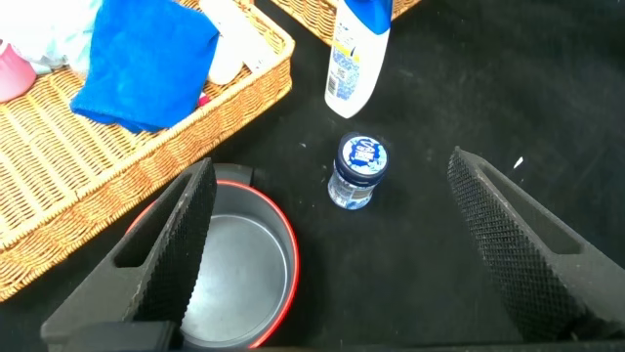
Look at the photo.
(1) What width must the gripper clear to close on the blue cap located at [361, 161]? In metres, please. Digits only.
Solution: 0.044
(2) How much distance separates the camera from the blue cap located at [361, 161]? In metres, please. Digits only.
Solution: 0.281
